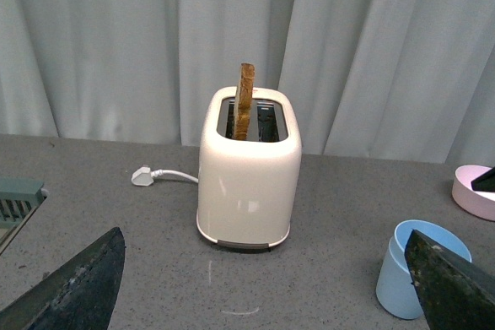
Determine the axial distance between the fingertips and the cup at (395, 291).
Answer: around 18.9 centimetres
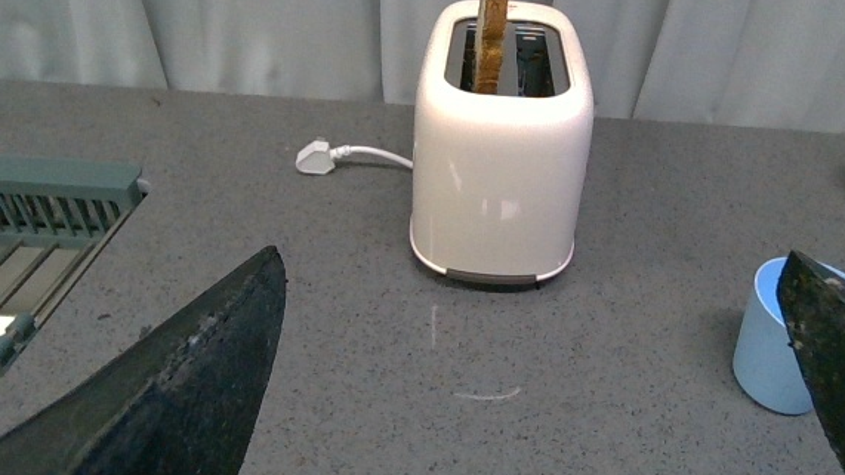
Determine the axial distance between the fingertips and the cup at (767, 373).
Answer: around 18.4 centimetres
